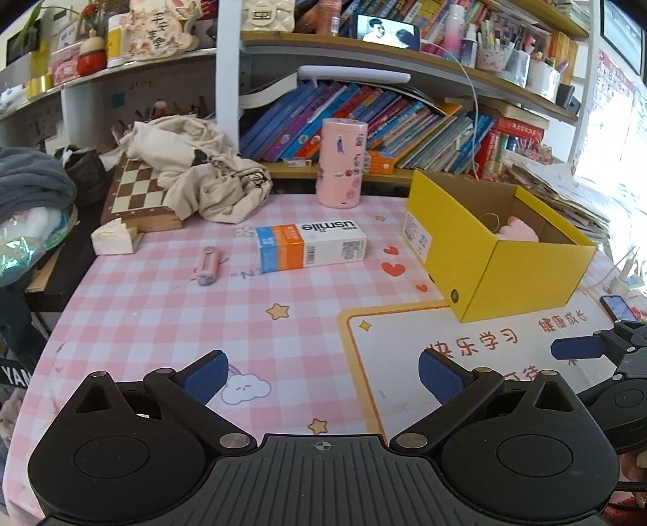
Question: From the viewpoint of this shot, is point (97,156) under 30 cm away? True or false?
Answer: False.

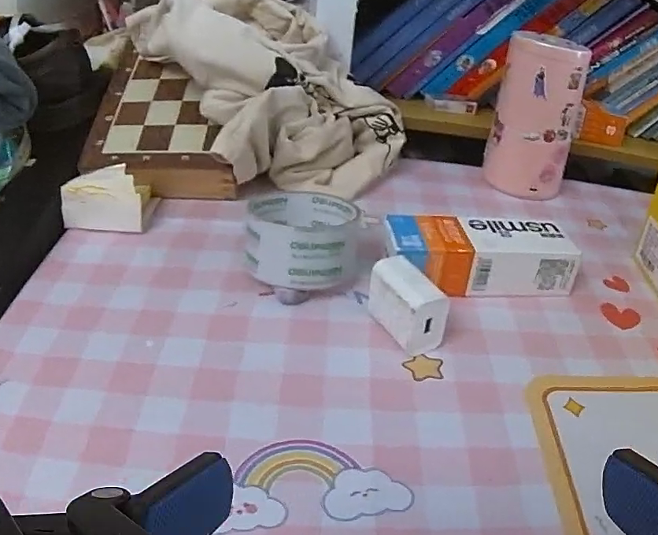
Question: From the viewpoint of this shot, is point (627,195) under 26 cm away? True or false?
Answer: False.

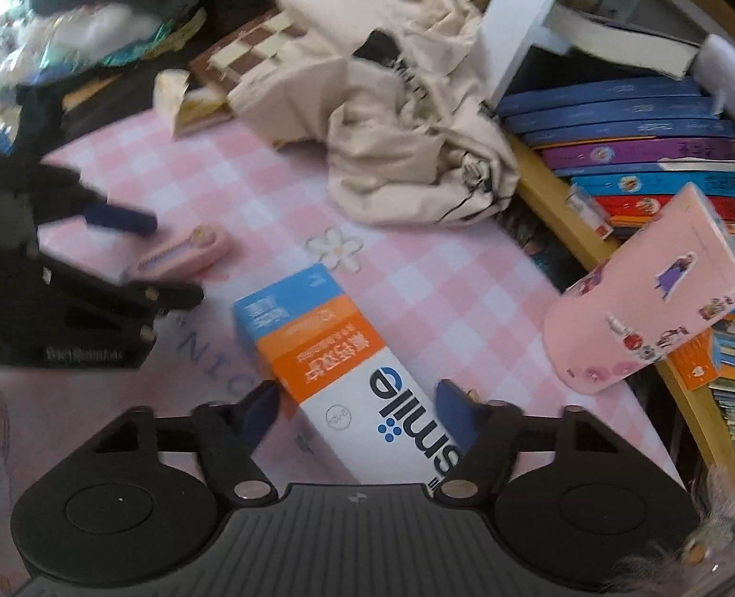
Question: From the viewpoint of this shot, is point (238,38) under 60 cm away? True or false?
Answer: True.

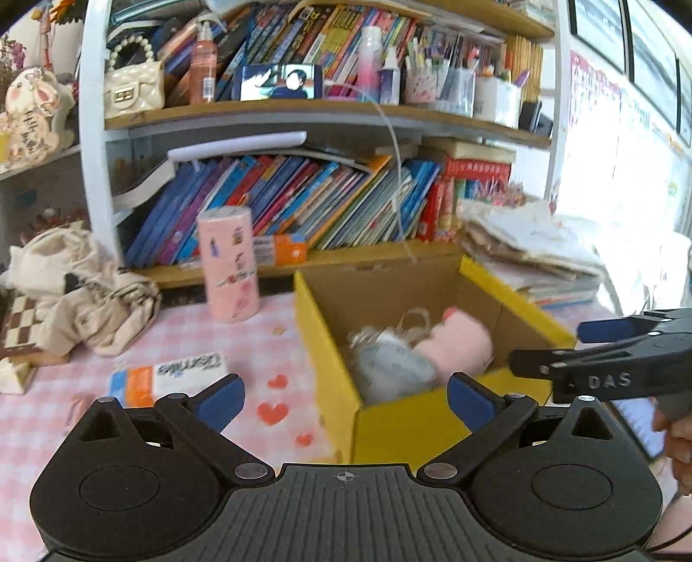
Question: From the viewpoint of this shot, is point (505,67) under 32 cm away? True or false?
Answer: False.

